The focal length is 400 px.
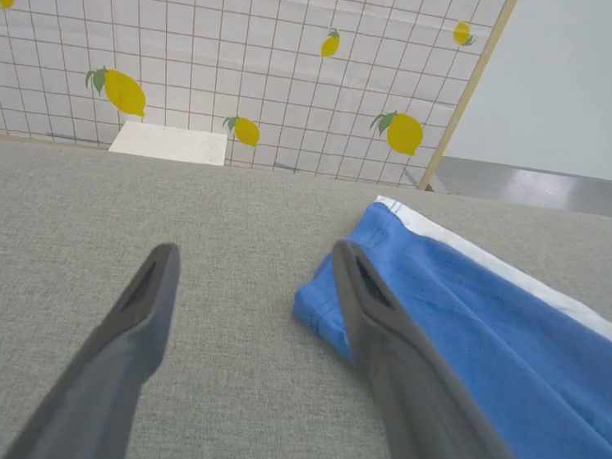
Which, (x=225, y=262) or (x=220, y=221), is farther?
(x=220, y=221)

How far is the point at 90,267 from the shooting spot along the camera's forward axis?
23.3 centimetres

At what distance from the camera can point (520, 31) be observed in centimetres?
98.2

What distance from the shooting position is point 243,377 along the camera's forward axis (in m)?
0.20

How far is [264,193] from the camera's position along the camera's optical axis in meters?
0.34

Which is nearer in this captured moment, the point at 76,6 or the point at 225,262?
the point at 225,262

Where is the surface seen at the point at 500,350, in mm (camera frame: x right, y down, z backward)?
(102, 64, -234)

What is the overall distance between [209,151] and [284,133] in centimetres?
17.2

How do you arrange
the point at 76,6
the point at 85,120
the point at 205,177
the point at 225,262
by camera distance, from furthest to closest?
1. the point at 85,120
2. the point at 76,6
3. the point at 205,177
4. the point at 225,262

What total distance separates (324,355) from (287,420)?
0.141 feet

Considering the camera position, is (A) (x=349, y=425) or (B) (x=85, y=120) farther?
(B) (x=85, y=120)

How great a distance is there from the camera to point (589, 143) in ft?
3.93

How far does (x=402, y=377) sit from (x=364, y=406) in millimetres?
141

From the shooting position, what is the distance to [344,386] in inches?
8.36

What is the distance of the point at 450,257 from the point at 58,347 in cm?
25.3

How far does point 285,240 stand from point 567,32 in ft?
3.38

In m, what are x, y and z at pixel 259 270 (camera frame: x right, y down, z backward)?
(-0.031, 0.026, -0.263)

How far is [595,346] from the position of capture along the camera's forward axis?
0.814ft

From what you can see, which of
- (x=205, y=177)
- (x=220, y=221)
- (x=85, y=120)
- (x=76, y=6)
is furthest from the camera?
(x=85, y=120)

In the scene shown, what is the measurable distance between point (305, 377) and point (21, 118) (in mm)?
891

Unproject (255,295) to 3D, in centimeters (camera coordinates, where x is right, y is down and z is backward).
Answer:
(-3.1, 4.0, -24.6)

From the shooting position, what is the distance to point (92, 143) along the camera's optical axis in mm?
831

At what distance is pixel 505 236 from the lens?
1.212 ft
